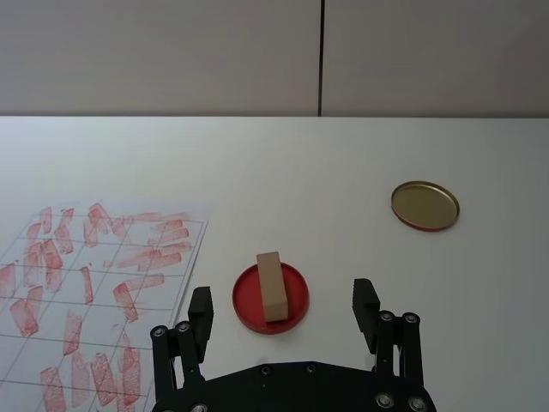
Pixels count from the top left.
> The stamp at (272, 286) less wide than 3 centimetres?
Yep
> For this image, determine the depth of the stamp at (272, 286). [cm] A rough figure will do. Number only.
25
